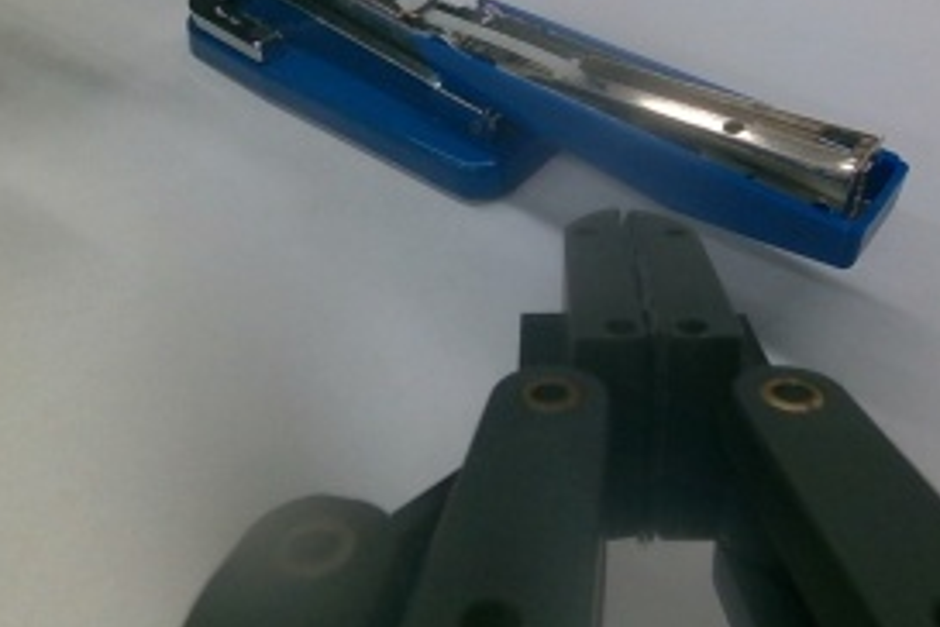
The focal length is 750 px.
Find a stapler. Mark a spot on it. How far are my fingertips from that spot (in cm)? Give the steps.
Where the fingertips would meet: at (615, 270), depth: about 11.2 cm
Stapler: at (463, 87), depth: about 18.4 cm
Ahead = object depth - fingertip depth = 18.4 - 11.2 = 7.2 cm
Right of the fingertips: about -3.2 cm
Down from the fingertips: about -4.1 cm
Straight-line distance = sqrt(ahead^2 + right^2 + down^2) = sqrt(7.2^2 + (-3.2)^2 + (-4.1)^2) = 8.9 cm
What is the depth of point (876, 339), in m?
0.155
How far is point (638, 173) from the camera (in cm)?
15.9
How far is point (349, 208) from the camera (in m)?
0.188
